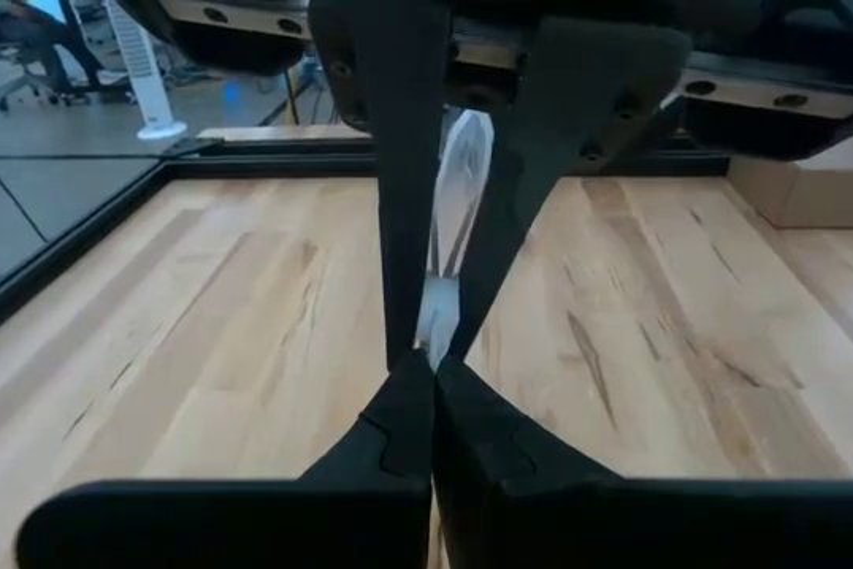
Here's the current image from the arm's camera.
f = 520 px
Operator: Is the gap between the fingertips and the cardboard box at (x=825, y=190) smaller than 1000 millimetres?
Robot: Yes.
